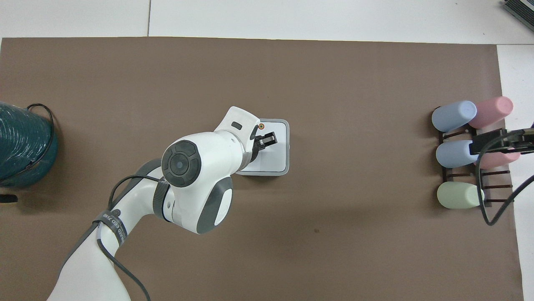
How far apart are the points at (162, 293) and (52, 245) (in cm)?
34.8
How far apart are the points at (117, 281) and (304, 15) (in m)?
0.90
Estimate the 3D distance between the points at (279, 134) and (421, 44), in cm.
58.4
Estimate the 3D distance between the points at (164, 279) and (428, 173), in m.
0.85
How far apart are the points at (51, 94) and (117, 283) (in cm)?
79.0
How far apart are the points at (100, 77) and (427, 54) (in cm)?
105.4
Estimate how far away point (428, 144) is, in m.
0.89
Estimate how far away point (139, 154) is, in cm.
86.8
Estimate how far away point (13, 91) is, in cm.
89.7
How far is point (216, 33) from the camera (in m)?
0.94
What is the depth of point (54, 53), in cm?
92.6
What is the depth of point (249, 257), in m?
0.84
